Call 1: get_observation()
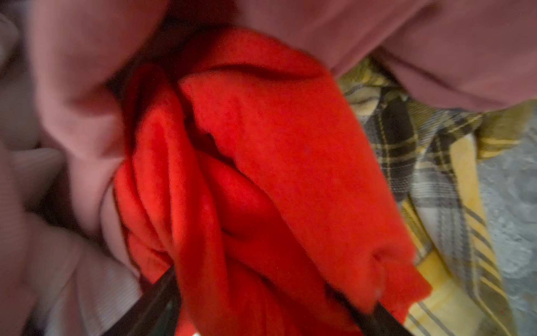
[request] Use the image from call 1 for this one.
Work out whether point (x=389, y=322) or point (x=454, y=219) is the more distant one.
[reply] Point (x=454, y=219).
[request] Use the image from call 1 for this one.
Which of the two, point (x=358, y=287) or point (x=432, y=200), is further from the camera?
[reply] Point (x=432, y=200).
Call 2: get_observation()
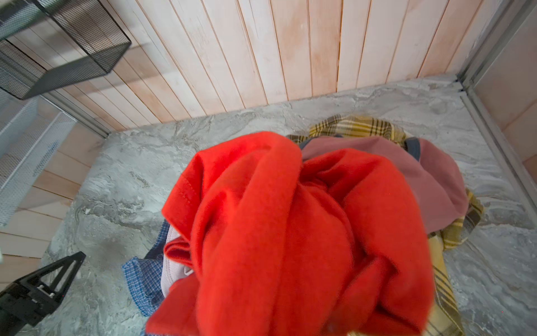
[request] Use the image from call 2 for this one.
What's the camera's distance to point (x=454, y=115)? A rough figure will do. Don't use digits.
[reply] Thirty-eight centimetres.
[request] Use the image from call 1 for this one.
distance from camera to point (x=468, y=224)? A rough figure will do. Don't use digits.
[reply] Nine centimetres.
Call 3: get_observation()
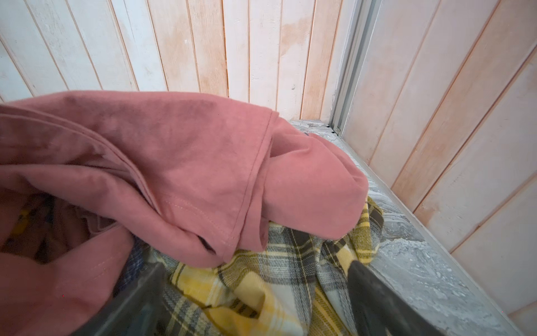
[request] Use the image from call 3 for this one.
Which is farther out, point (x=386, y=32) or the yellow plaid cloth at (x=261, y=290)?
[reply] Point (x=386, y=32).
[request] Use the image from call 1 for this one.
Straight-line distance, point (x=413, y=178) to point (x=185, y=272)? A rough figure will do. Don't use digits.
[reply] Twelve centimetres.
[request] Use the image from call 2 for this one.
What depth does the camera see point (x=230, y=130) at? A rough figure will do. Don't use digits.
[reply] Fifty-six centimetres.
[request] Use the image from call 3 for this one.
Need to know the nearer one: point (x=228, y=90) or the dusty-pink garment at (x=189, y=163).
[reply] The dusty-pink garment at (x=189, y=163).
